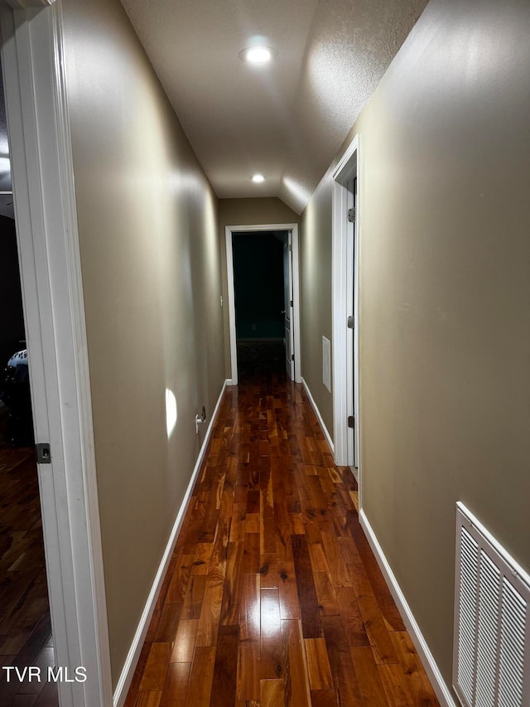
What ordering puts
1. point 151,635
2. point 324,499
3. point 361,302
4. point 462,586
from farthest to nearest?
1. point 324,499
2. point 361,302
3. point 151,635
4. point 462,586

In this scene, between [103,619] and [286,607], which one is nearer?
[103,619]

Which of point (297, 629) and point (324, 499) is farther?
point (324, 499)

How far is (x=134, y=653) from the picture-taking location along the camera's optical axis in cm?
166

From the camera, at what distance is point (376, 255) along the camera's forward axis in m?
2.16

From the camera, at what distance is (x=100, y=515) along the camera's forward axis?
1393 mm

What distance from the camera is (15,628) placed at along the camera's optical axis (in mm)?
1888

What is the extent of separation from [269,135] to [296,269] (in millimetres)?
2610

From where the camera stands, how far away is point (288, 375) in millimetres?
6859

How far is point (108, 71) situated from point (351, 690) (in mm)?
2167

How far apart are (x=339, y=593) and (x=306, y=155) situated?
297 centimetres

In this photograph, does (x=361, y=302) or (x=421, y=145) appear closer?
(x=421, y=145)

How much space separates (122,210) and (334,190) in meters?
1.91

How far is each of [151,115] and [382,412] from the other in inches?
68.0

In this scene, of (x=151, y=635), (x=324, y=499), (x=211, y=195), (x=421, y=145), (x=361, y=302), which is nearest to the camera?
(x=421, y=145)

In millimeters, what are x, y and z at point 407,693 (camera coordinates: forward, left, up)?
(1536, -451, -1072)

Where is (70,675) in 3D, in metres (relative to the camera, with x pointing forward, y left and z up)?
(1.32, 0.53, -0.87)

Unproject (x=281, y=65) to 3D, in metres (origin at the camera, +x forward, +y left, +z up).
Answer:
(2.38, -0.08, 1.41)

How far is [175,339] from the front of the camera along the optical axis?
2.65m

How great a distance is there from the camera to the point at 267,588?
2.11 metres

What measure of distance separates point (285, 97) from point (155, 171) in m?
1.02

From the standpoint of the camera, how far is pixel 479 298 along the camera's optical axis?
116 centimetres

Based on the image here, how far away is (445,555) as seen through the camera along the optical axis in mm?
1427
